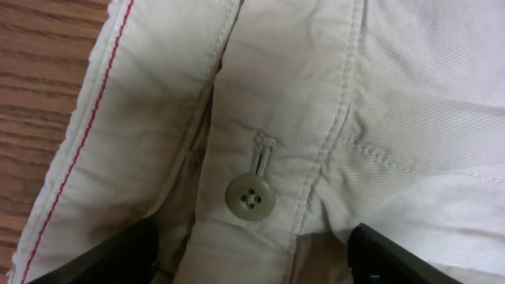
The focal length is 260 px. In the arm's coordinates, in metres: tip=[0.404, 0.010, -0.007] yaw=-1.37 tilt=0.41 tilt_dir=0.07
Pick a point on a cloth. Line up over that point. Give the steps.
Cloth: pixel (364, 79)
Where the gripper would land: (250, 230)
Error right in the picture ≈ 0.044 m
Error up in the picture ≈ 0.058 m
Picture right, in the arm's axes = (cos(yaw), sin(yaw)) = (cos(-1.37), sin(-1.37)) = (0.199, -0.980)
Picture up, in the arm's axes = (-sin(yaw), cos(yaw)) = (0.980, 0.199)
Move = error right * picture right + error up * picture up = 0.044 * (0.199, -0.980) + 0.058 * (0.980, 0.199) = (0.066, -0.032) m
Goal = tip + move = (0.404, 0.010) + (0.066, -0.032) = (0.470, -0.022) m
Length of the move = sqrt(0.066^2 + (-0.032)^2) = 0.073 m
Lined up before moving (within 0.02 m)? 0.073 >= 0.02, so no
